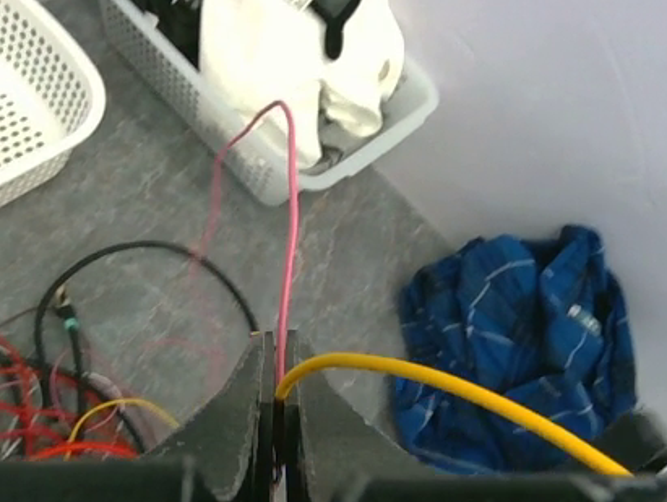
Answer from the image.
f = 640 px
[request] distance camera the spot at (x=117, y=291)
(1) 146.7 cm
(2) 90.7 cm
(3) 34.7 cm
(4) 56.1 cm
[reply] 4
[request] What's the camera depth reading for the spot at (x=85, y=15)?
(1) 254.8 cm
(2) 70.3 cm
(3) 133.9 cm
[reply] 2
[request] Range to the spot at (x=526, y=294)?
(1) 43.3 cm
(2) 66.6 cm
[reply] 2
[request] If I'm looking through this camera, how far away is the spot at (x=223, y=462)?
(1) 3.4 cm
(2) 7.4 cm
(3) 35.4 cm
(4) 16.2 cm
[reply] 2
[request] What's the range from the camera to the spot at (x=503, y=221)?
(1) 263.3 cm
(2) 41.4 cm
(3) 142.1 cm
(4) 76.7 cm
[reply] 4
